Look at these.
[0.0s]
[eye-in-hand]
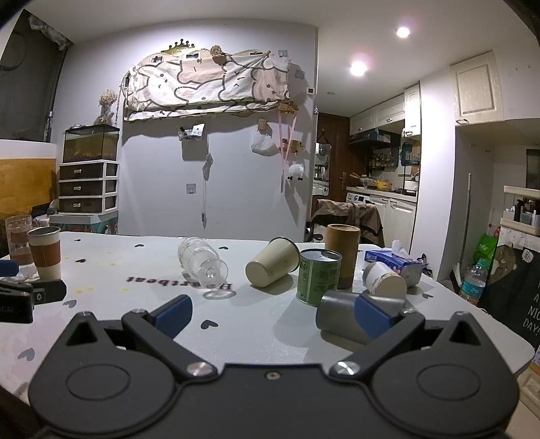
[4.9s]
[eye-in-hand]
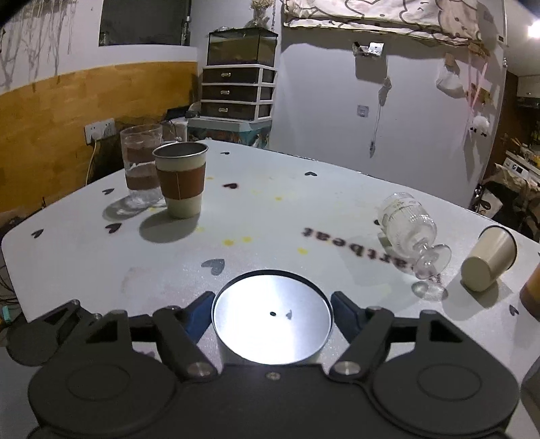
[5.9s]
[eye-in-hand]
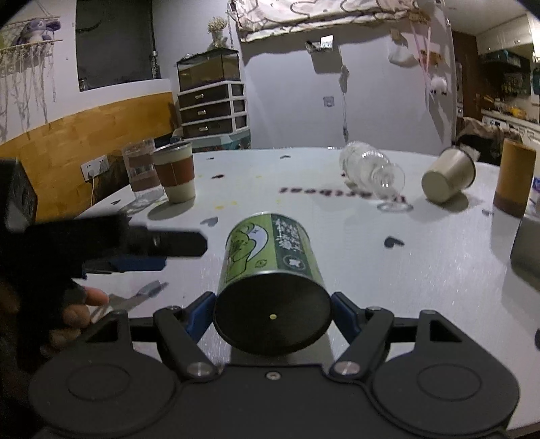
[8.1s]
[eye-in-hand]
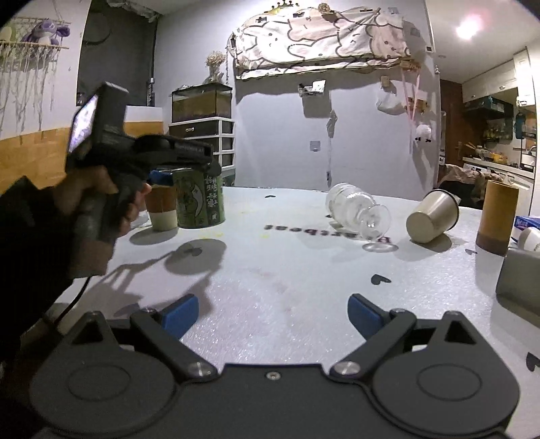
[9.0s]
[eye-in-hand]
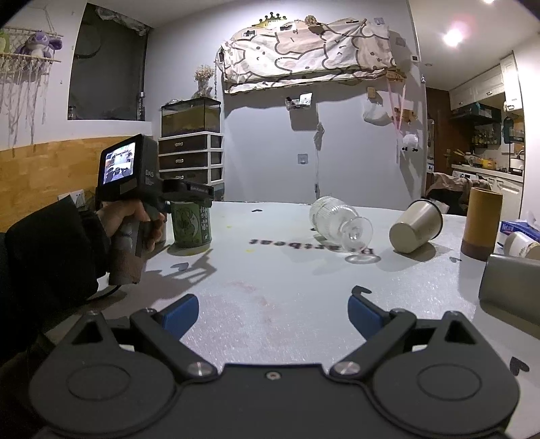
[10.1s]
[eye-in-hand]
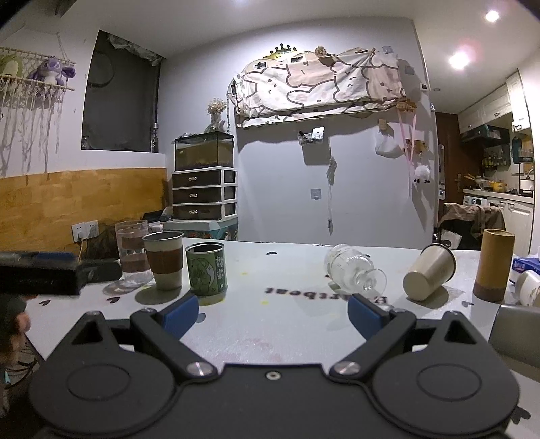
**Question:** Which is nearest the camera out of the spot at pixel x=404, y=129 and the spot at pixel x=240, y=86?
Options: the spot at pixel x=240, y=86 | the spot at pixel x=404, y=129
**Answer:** the spot at pixel x=404, y=129

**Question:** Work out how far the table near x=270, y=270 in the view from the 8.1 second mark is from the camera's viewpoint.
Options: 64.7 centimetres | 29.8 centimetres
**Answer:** 29.8 centimetres

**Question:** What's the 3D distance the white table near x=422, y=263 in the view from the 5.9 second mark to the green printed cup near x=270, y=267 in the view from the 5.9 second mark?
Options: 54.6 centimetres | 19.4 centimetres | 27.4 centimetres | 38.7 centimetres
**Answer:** 19.4 centimetres

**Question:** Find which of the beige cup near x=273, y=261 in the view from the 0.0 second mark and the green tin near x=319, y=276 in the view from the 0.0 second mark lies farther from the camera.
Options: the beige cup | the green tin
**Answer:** the beige cup

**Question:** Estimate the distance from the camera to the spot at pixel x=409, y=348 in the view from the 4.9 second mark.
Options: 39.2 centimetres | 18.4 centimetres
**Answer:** 18.4 centimetres

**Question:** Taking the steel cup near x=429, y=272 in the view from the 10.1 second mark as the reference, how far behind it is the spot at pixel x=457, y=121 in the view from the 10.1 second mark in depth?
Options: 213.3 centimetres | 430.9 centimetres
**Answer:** 213.3 centimetres

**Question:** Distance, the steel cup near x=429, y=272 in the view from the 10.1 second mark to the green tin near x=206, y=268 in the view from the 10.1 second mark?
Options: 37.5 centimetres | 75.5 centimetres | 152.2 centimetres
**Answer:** 37.5 centimetres

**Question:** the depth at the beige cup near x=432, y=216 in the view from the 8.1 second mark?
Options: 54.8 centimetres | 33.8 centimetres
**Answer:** 33.8 centimetres

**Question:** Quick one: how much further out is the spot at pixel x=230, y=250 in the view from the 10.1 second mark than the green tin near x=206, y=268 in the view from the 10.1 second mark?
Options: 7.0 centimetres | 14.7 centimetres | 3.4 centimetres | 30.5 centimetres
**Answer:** 30.5 centimetres

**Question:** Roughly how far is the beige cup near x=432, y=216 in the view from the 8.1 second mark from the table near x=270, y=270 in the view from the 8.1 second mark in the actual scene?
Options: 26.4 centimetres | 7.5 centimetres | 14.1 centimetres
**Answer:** 26.4 centimetres

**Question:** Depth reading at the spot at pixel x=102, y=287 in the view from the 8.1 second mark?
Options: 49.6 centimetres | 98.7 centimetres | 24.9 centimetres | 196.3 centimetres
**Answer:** 24.9 centimetres

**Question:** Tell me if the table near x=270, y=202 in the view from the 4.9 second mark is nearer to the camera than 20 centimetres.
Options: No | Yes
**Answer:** No

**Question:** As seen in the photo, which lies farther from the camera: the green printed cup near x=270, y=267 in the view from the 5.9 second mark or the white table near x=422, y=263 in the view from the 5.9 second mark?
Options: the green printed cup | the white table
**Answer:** the white table

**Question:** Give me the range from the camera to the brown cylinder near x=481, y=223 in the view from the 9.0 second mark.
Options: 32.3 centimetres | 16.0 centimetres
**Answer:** 32.3 centimetres

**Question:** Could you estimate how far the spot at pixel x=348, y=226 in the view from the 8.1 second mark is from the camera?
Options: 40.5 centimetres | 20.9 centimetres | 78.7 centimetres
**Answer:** 40.5 centimetres

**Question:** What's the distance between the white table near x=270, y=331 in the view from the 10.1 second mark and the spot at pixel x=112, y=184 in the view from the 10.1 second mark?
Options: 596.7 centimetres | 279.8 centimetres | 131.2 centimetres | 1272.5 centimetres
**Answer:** 131.2 centimetres

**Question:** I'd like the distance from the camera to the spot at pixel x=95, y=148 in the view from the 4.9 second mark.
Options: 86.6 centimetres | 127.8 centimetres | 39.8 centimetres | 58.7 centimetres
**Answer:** 86.6 centimetres

